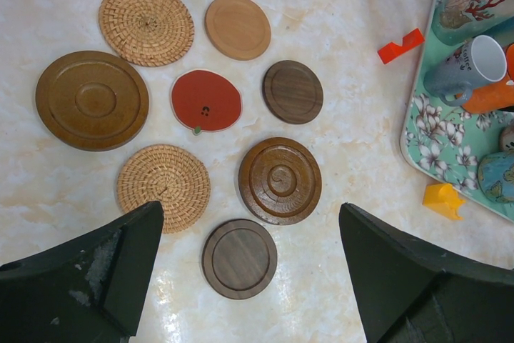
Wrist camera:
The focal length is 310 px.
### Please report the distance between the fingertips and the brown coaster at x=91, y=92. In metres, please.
I estimate 0.27 m.

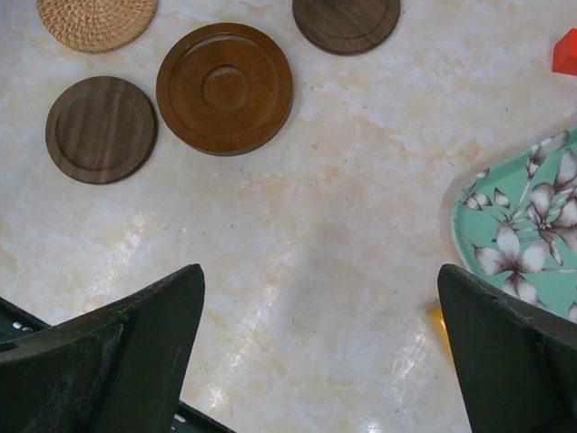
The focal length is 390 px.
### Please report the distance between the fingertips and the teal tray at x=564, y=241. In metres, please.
I estimate 0.24 m.

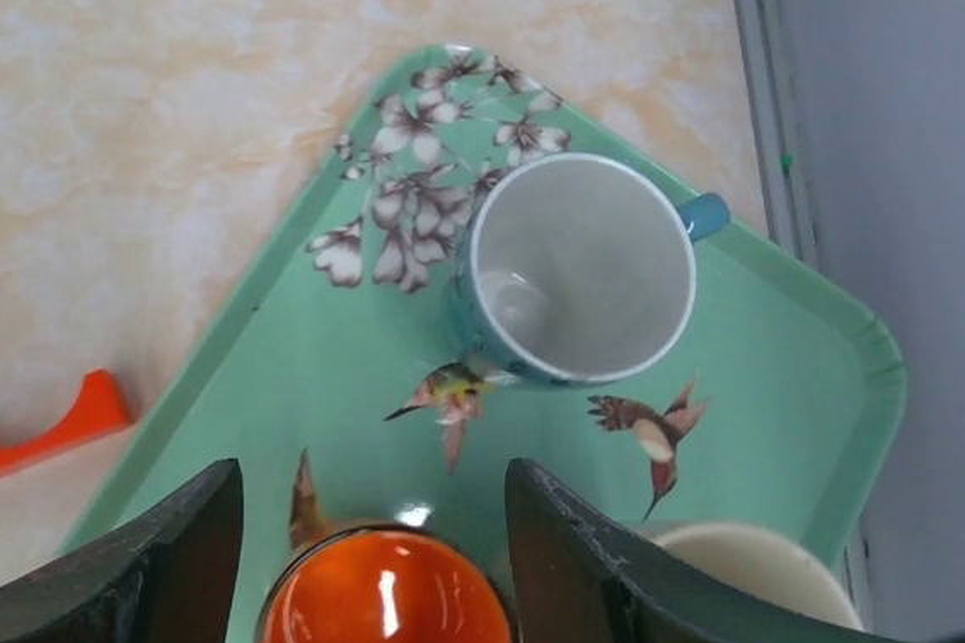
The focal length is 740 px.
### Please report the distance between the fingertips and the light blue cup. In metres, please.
I estimate 0.20 m.

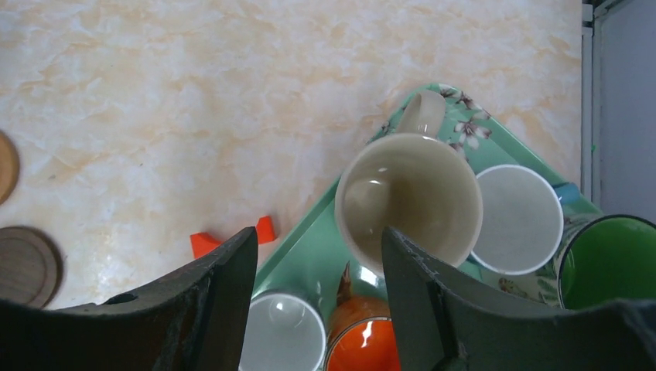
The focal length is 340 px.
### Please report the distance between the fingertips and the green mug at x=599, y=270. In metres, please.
I estimate 0.30 m.

